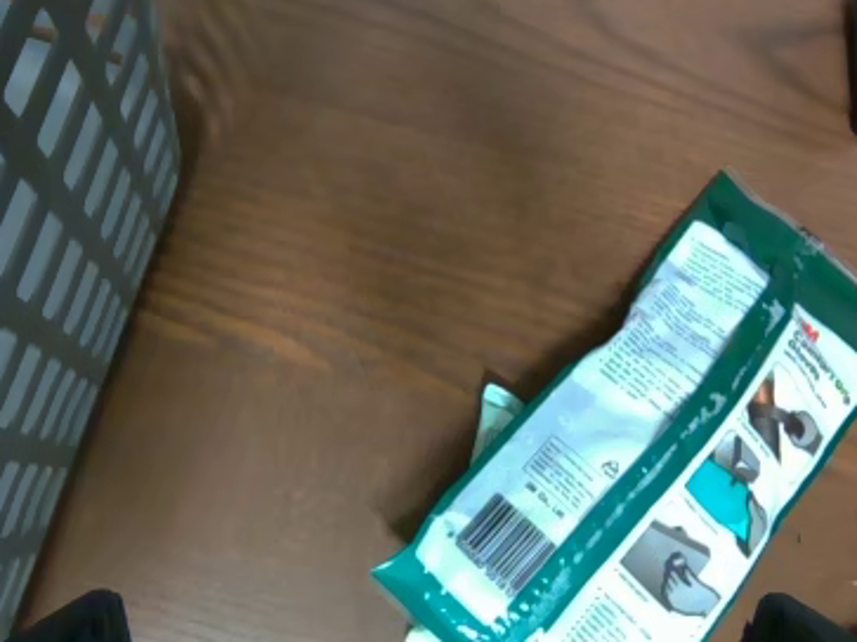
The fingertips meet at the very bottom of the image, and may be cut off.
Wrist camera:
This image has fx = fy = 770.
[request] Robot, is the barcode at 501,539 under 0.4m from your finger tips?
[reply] yes
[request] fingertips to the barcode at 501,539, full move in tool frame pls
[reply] right by 0.031m, down by 0.146m, forward by 0.199m
